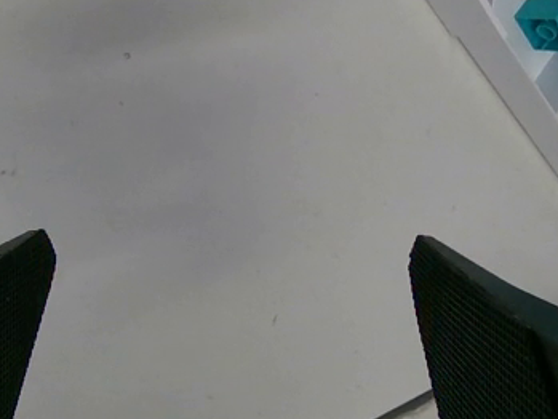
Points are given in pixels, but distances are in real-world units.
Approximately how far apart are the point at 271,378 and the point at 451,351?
283mm

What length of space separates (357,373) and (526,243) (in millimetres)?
164

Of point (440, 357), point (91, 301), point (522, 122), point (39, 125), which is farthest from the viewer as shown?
point (522, 122)

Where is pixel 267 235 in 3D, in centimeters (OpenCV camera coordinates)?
(-0.7, 1.5, 35.9)

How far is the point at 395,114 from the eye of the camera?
379mm

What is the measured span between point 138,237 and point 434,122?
198 millimetres

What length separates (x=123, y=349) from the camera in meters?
0.335

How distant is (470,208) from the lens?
435mm

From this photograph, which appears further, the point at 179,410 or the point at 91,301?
the point at 179,410

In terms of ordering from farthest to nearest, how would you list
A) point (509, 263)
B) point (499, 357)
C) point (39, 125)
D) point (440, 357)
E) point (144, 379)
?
point (509, 263) → point (144, 379) → point (39, 125) → point (440, 357) → point (499, 357)

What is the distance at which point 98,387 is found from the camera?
1.097 ft

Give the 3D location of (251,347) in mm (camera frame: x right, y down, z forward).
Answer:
(-16, 81, 377)

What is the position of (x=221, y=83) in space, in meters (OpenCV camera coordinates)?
(-0.030, -0.064, 0.317)

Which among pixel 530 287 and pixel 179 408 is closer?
pixel 179 408

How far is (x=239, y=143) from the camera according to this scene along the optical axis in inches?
13.10

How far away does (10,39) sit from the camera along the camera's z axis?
0.262 meters

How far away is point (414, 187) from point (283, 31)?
140 mm

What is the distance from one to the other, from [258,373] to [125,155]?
0.531 ft

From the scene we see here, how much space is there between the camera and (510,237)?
46.5 cm

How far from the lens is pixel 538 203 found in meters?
0.469

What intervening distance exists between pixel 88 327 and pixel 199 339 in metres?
0.065

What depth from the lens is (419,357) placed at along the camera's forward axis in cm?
45.3

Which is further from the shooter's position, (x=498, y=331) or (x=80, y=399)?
(x=80, y=399)
